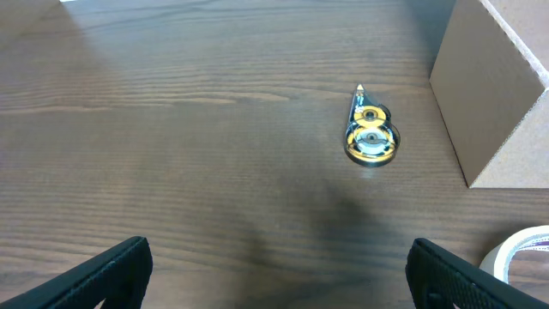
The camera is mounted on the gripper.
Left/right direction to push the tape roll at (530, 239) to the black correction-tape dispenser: left.
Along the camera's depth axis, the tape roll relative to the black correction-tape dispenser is closer.
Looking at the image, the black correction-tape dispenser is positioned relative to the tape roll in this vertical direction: up.
